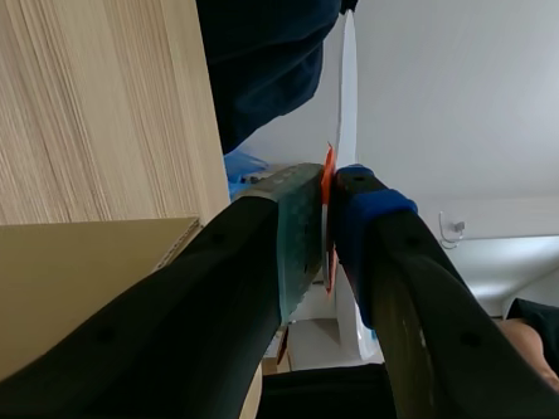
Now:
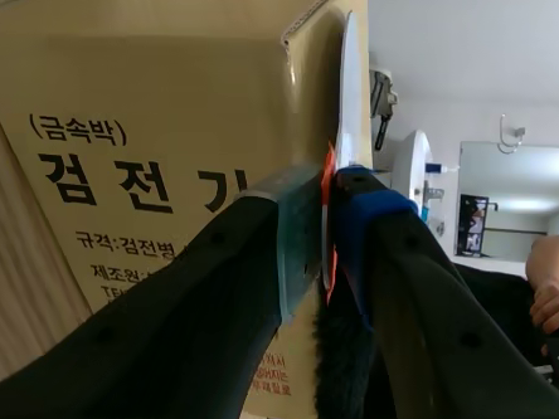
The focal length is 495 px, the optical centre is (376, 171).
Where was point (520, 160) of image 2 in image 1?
[465, 252]
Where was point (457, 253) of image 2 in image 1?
hidden
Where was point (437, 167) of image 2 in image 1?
hidden
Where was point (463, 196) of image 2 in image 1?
hidden
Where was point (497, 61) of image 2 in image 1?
[428, 160]
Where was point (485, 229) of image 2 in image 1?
hidden
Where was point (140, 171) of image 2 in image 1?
out of view
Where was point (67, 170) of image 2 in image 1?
out of view
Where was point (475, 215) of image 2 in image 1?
hidden
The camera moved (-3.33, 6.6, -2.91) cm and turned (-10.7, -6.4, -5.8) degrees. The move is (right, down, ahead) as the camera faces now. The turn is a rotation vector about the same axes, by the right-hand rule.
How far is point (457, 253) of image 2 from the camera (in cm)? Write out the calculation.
In image 1: hidden, so can't triangulate
Estimated depth ≈ 271.5 cm
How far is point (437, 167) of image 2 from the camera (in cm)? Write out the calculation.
In image 1: hidden, so can't triangulate
Estimated depth ≈ 259.6 cm
